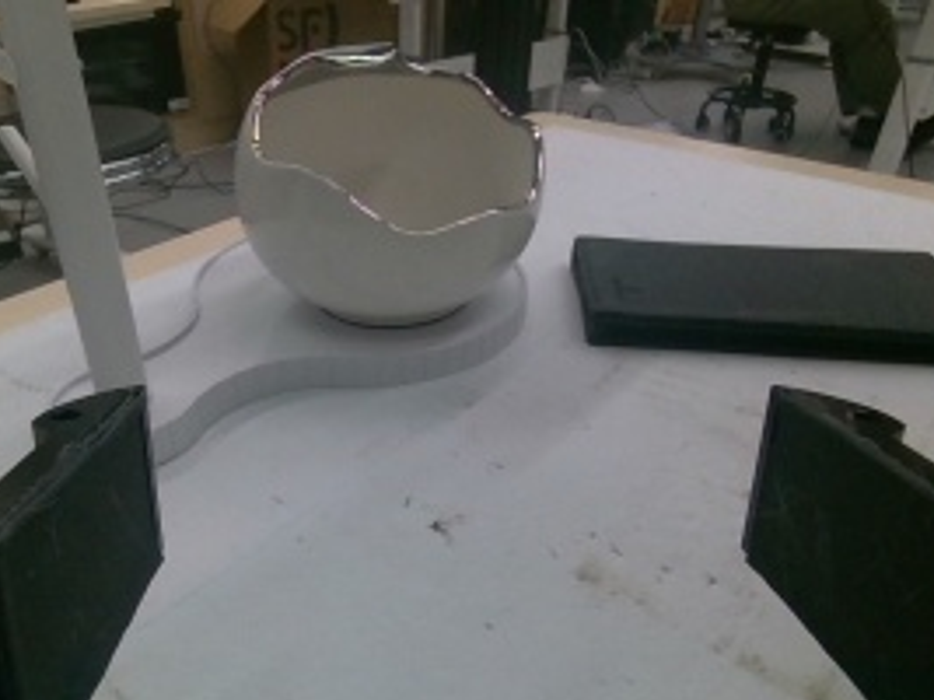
the bowl width (cm) ... 13.0
the bowl camera depth (cm) ... 38.6
